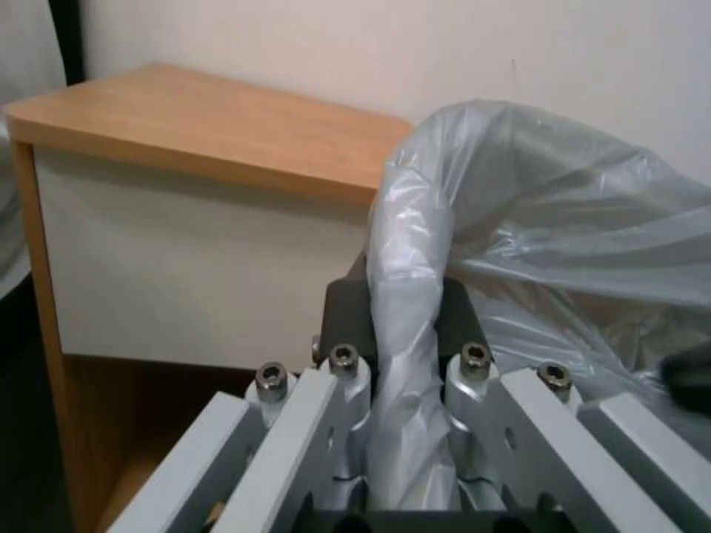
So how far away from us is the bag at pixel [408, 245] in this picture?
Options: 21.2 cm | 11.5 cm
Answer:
11.5 cm
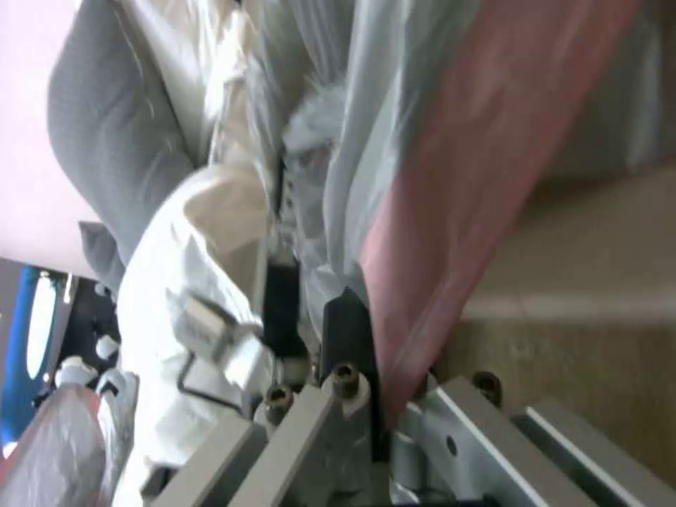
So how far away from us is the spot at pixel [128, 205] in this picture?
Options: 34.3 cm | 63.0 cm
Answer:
63.0 cm
